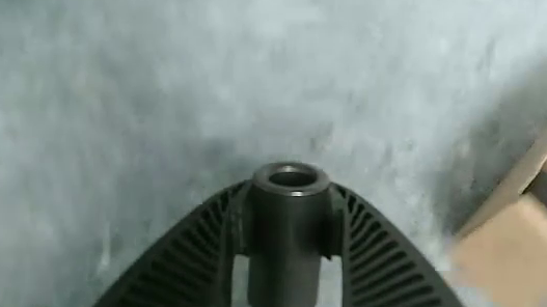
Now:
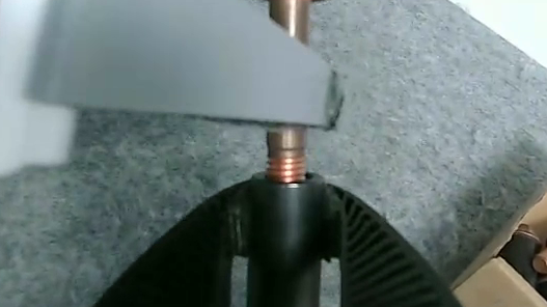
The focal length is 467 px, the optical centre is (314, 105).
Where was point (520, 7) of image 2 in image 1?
out of view
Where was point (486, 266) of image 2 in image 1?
[507, 210]
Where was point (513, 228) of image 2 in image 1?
[539, 160]
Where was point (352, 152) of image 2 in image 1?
[351, 82]
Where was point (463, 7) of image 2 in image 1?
out of view
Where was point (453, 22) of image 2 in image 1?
out of view
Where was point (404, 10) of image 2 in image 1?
out of view
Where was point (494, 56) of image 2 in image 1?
out of view
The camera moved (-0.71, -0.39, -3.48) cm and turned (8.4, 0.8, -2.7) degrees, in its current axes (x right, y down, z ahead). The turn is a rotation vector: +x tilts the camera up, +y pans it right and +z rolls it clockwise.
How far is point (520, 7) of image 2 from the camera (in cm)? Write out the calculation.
In image 1: out of view, so can't triangulate
Estimated depth ≈ 40.9 cm
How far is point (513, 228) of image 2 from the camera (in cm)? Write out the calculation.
In image 1: (539, 160)
Lens distortion: small
With the camera's turn undone = (539, 160) rotated by (-8.4, -0.8, 2.7) degrees = (533, 241)
Disparity in x = 533 - 513 = 20 px
Pixels from centre = 533 - 314 = 219 px
Depth = (focal length * move right - pixels from centre * move ahead) / disparity = (467 * (-0.71) - 219 * (-3.48)) / 20 = (-331.57 - (-762.12)) / 20 = 430.55 / 20 = 21.5 cm
